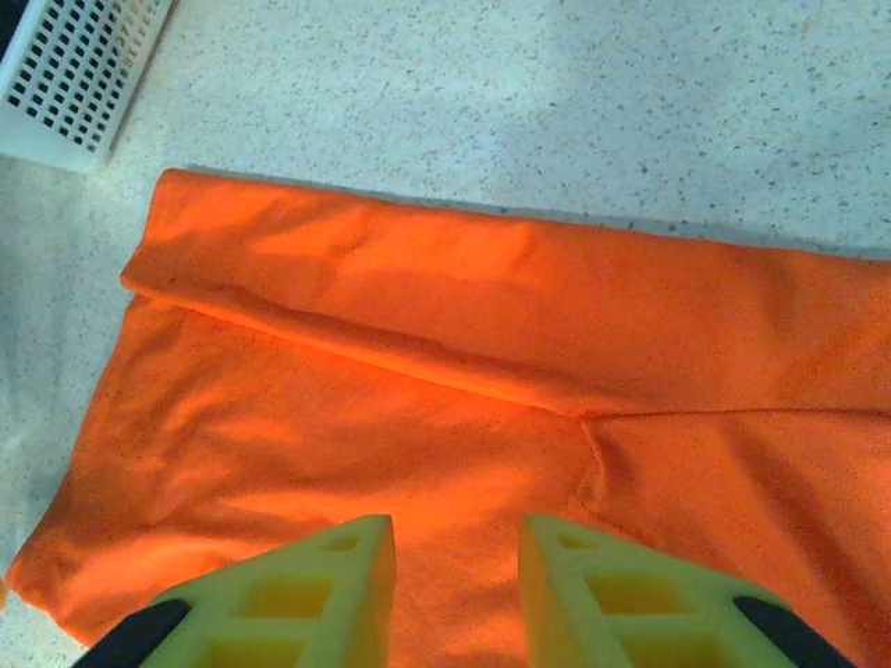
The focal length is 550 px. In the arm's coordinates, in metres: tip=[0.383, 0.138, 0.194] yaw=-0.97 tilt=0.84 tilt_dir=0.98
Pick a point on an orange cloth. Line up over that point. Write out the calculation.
Orange cloth: at (332, 355)
Going straight down, the gripper lands at: (604, 520)
Gap right in the image ≈ -0.152 m
Gap up in the image ≈ 0.096 m
Image right, in the arm's axes = (cos(yaw), sin(yaw)) = (cos(-0.97), sin(-0.97)) = (0.565, -0.825)
Image up, in the arm's axes = (-sin(yaw), cos(yaw)) = (0.825, 0.565)
Move = gap right * image right + gap up * image up = -0.152 * (0.565, -0.825) + 0.096 * (0.825, 0.565) = (-0.007, 0.180) m
Target = tip + move = (0.383, 0.138) + (-0.007, 0.180) = (0.376, 0.318) m
Length of the move = sqrt((-0.007)^2 + 0.180^2) = 0.180 m
Lined up before moving (within 0.02 m)? 0.180 >= 0.02, so no
